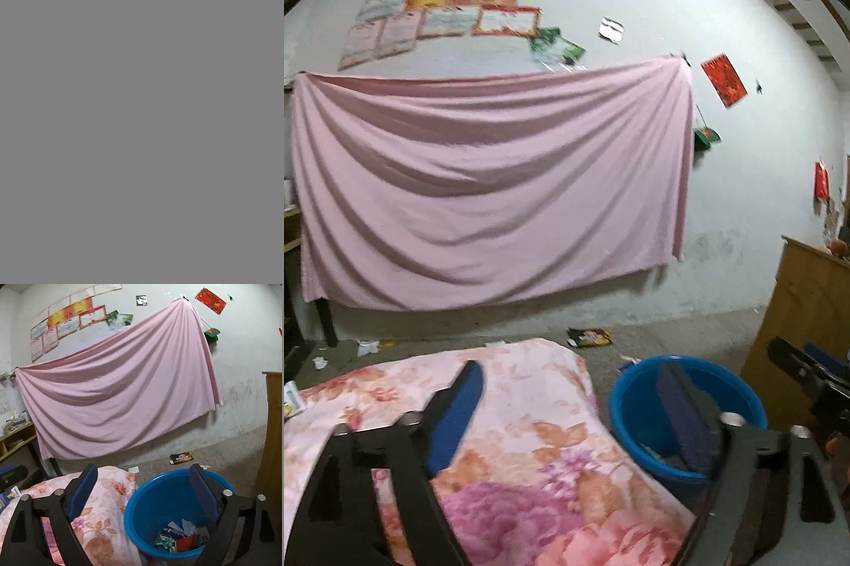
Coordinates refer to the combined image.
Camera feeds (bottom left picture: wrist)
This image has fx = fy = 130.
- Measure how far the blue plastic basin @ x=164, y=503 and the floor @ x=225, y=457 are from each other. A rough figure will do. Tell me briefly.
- It's about 90 cm.
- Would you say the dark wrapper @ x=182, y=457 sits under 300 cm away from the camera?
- yep
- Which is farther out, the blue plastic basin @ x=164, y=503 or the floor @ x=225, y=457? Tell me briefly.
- The more distant is the floor.
